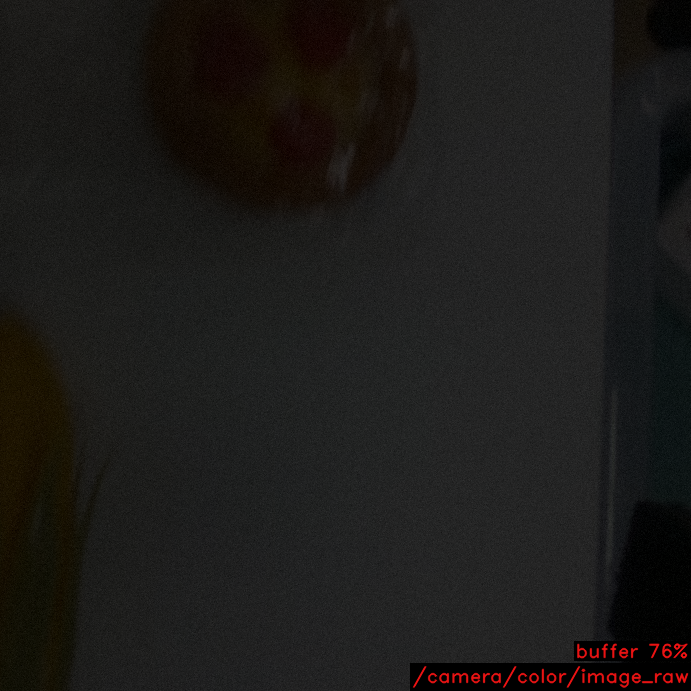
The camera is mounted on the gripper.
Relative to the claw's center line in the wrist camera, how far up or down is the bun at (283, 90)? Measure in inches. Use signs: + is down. -1.9
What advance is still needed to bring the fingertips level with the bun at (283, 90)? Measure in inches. 5.7
